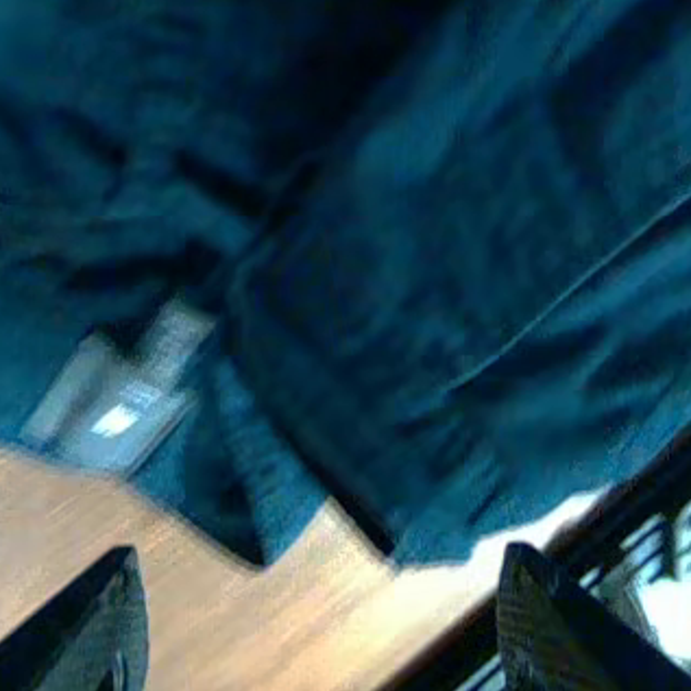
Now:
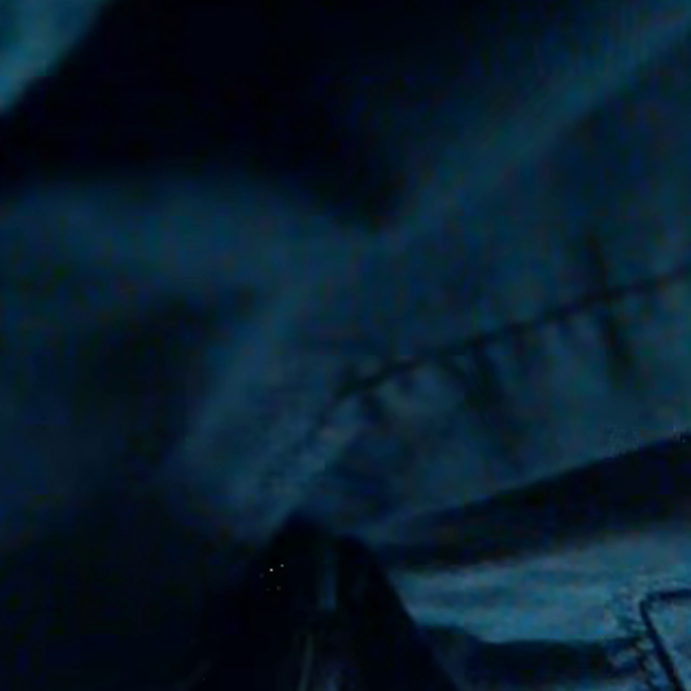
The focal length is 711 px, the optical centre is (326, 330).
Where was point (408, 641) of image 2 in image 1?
on the gripper
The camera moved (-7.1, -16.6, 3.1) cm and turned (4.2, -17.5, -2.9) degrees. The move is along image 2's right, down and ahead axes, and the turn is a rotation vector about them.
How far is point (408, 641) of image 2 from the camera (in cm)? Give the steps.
Match in image 1: it moves with the camera, so can't triangulate
Estimated depth: about 6.7 cm
